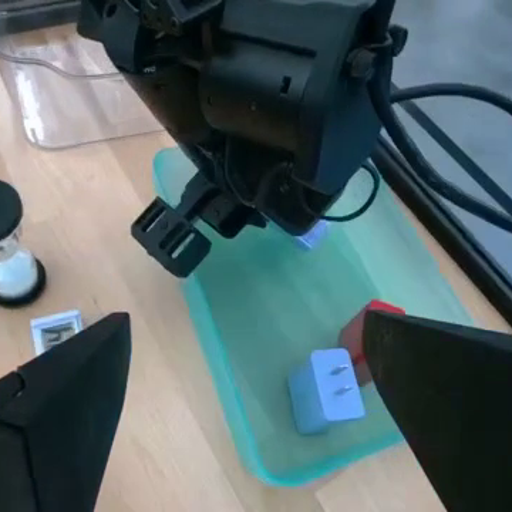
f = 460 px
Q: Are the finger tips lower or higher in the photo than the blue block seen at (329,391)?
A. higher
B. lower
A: A
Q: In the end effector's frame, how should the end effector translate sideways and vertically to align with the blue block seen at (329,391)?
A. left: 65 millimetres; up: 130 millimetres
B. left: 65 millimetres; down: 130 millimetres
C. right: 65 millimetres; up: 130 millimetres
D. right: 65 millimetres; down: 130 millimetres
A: D
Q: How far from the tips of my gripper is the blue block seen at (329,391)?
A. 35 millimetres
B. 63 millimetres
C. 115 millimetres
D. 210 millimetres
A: D
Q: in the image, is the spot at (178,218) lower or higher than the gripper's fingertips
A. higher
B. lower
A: A
